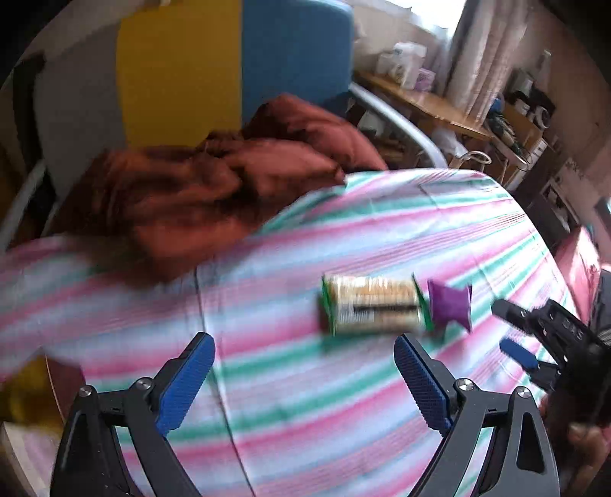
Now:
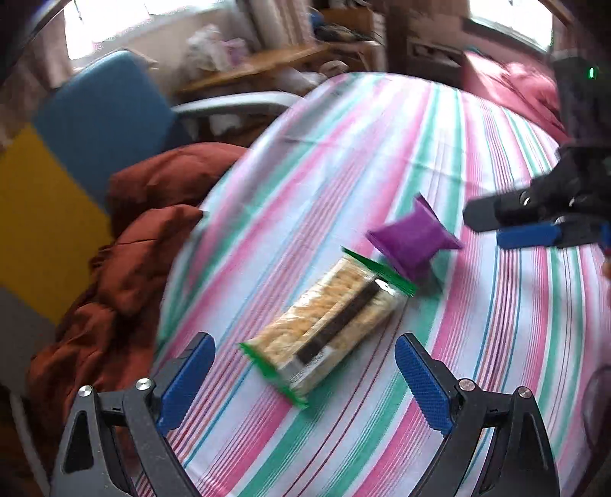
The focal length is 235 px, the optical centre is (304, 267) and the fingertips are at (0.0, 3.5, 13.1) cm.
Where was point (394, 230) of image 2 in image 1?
[444, 290]
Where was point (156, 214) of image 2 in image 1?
[317, 156]
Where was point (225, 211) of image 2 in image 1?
[358, 196]
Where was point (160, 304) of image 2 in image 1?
[281, 210]
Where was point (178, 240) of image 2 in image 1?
[318, 184]
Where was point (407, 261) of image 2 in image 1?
[439, 310]
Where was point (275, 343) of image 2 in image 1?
[345, 287]
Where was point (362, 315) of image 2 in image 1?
[399, 317]
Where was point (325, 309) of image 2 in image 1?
[384, 295]
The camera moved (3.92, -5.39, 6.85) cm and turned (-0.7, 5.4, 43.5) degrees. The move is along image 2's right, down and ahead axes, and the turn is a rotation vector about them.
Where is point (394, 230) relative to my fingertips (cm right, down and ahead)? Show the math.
Match in image 1: (444, 290)
Lens distortion: too large to triangulate
Estimated depth ≈ 16.1 cm
Right of the camera ≈ 6.6 cm
Down from the camera ≈ -2.7 cm
Offset = (right, down, depth) - fingertips = (6.6, -2.7, 16.1) - (0.0, 3.5, 13.1) = (6.6, -6.2, 3.0) cm
Is that point where the fingertips would close? no
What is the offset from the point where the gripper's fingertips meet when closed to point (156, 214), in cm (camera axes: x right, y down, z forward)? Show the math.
Match in image 1: (317, 156)
Lens distortion: too large to triangulate
Estimated depth ≈ 20.0 cm
Right of the camera ≈ -15.0 cm
Down from the camera ≈ -5.4 cm
Offset = (right, down, depth) - fingertips = (-15.0, -5.4, 20.0) - (0.0, 3.5, 13.1) = (-15.0, -8.9, 6.9) cm
Is that point where the fingertips would close? no
